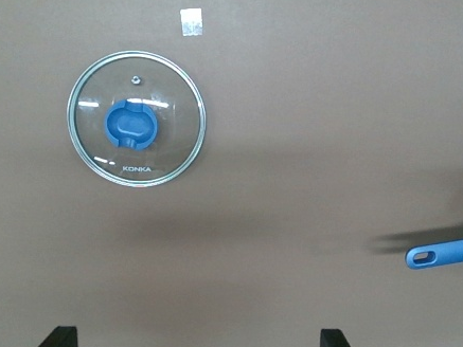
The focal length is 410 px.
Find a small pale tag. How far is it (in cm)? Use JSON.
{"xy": [192, 24], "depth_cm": 49.7}
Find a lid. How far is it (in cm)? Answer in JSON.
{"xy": [136, 131], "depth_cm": 47.5}
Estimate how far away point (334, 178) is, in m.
0.560
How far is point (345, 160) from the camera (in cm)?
55.4
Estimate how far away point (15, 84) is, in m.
0.500
